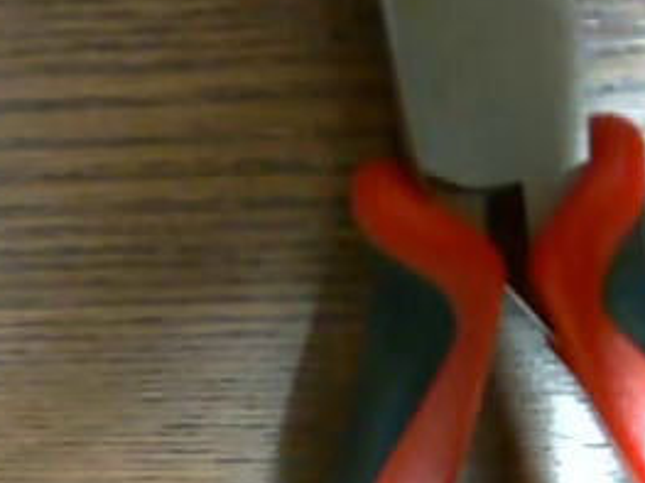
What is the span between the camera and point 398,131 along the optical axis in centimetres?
6.8

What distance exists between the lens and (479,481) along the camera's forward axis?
0.089 metres

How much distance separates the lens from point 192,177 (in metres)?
0.069

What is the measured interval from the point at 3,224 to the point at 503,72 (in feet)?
0.144

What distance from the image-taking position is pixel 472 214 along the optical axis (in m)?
0.063

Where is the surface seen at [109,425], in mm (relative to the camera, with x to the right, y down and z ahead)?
(-23, 19, 81)

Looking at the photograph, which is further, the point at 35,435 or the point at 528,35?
the point at 35,435

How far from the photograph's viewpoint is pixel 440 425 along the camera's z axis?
0.069 meters

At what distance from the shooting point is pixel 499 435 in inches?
3.37

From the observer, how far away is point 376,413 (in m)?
0.071

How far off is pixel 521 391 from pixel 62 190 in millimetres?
49

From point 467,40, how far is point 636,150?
0.018 meters

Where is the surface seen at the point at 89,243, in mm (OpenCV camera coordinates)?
(-21, 0, 71)

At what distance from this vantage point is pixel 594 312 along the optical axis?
66mm

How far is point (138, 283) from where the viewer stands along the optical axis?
0.073 metres

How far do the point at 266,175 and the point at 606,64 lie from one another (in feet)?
0.095

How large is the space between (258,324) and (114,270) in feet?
0.049

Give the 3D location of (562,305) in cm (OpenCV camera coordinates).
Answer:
(1.9, 0.5, 6.7)

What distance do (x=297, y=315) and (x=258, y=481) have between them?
0.074ft
